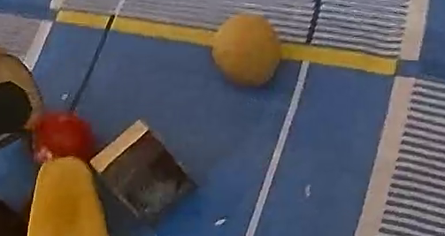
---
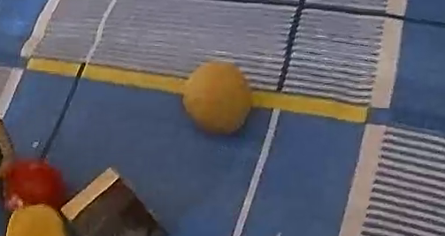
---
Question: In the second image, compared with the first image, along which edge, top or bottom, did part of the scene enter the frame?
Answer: Top

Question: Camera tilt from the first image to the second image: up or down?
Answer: Up

